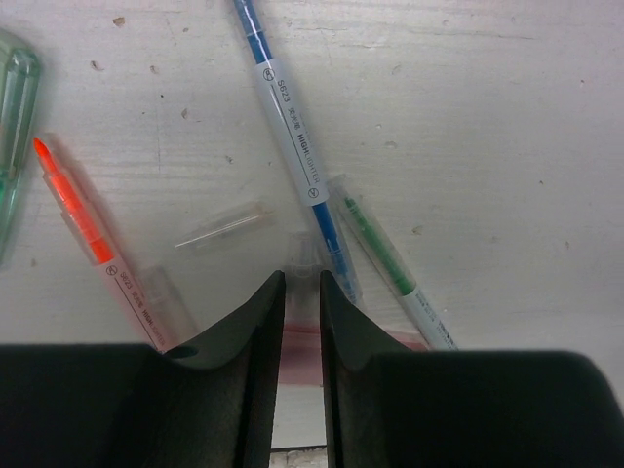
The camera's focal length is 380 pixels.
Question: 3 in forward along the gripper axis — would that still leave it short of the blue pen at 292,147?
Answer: No

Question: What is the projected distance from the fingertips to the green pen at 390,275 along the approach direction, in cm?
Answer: 0.8 cm

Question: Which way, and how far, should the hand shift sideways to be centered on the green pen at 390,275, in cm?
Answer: Right: 3.7 cm

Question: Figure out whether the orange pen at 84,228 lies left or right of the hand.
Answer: Left

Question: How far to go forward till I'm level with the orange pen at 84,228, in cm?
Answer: 1.0 cm

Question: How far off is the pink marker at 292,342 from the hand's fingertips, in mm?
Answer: 21 mm

